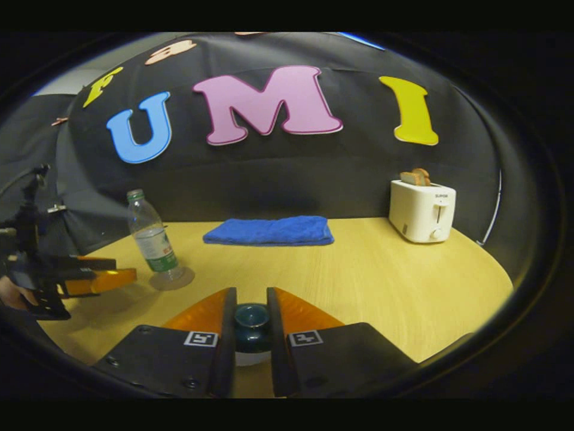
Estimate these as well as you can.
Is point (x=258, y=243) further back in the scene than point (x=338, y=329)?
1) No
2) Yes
2

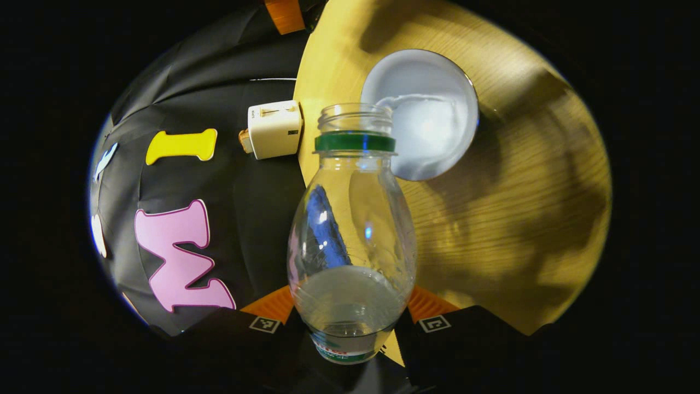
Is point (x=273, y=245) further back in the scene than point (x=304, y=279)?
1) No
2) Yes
2

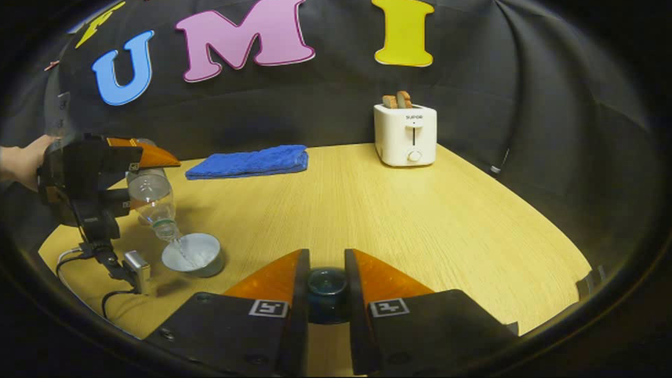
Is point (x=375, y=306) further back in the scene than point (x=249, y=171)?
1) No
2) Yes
1

